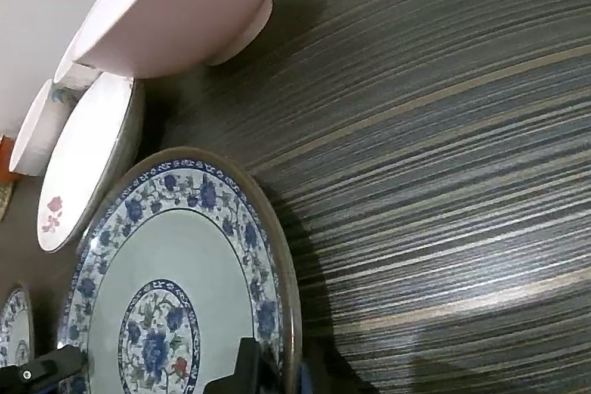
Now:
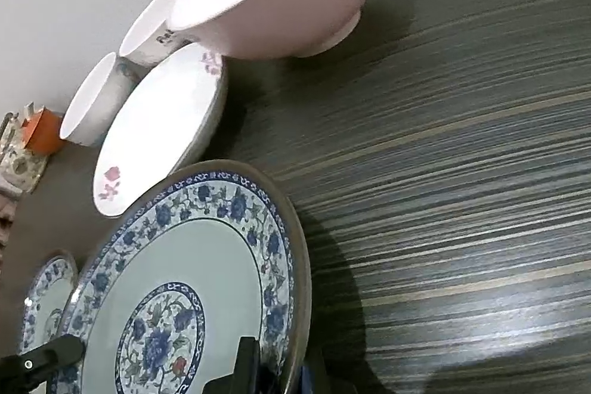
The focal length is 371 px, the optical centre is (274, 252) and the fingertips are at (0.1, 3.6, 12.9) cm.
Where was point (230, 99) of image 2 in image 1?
[148, 120]
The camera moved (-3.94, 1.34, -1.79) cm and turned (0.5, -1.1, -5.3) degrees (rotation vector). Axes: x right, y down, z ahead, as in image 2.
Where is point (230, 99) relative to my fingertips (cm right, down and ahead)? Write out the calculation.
Match in image 1: (148, 120)
Lens distortion: too large to triangulate
Depth by eye ≈ 27.2 cm
Right of the camera ≈ -3.5 cm
Down from the camera ≈ -12.0 cm
Offset = (right, down, depth) - fingertips = (-3.5, -12.0, 27.2) - (0.1, 3.6, 12.9) = (-3.6, -15.6, 14.3) cm
If I closed now, would that point be between the fingertips? no
